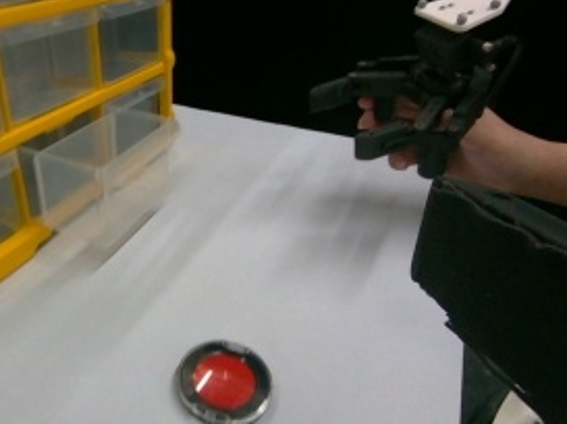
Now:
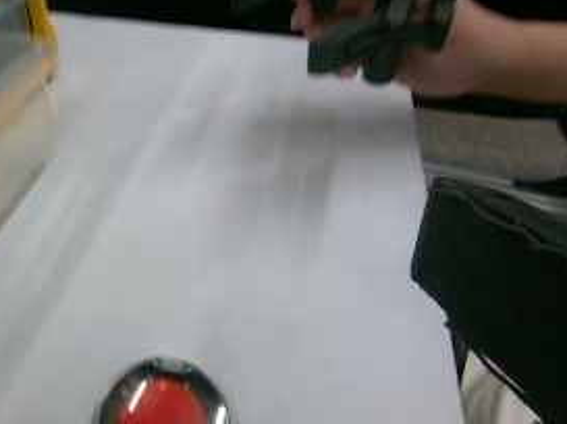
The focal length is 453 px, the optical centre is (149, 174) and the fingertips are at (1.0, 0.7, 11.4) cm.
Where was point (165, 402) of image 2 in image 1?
[227, 369]
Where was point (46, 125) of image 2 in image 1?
[163, 182]
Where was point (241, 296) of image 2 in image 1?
[295, 315]
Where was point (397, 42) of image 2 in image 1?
[424, 143]
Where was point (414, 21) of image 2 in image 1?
[436, 129]
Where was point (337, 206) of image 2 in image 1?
[384, 263]
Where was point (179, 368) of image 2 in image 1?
[240, 350]
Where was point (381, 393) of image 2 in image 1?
[393, 391]
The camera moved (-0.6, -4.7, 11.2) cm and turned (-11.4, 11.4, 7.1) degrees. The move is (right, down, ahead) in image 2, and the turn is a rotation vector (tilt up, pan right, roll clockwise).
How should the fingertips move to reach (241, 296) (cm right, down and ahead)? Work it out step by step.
In image 1: (295, 315)
Lens distortion: small
Corrected for the turn = (295, 315) rotated by (11.4, -11.4, -7.1) degrees = (206, 205)
Shift in y = 205 − 296 = -91 px
Pixels from centre = 205 − 174 = 31 px
Depth = (focal length × move down − pixels from centre × move ahead) / shift = (453 × (-4.7) − 31 × 11.2) / (-91) = (-2129.1 − 347.2) / (-91) = -2476.3 / (-91) = 27.2 cm
Right of the camera = (x − centre x) × depth / focal length = (241 − 149) × 27.2 / 453 = 5.5 cm
Down from the camera = (y − centre y) × depth / focal length = (296 − 174) × 27.2 / 453 = 7.3 cm
Offset = (right, down, depth) − fingertips = (5.5, 7.3, 27.2) − (1.0, 0.7, 11.4) = (4.5, 6.6, 15.8) cm
Would the fingertips close on that exact spot? no
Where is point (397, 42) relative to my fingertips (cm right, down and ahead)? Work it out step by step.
In image 1: (424, 143)
Lens distortion: small
Corrected for the turn = (424, 143) rotated by (11.4, -11.4, -7.1) degrees = (310, 30)
Shift in x = 310 − 397 = -87 px
Pixels from centre = 310 − 149 = 161 px
Depth = (focal length × move right − pixels from centre × move ahead) / shift = (453 × (-0.6) − 161 × 11.2) / (-87) = (-271.8 − 1803.2) / (-87) = -2075 / (-87) = 23.9 cm
Right of the camera ≈ 13.3 cm
Down from the camera ≈ -7.0 cm
Offset = (right, down, depth) − fingertips = (13.3, -7.0, 23.9) − (1.0, 0.7, 11.4) = (12.3, -7.7, 12.5) cm
Would the fingertips close on that exact spot? no
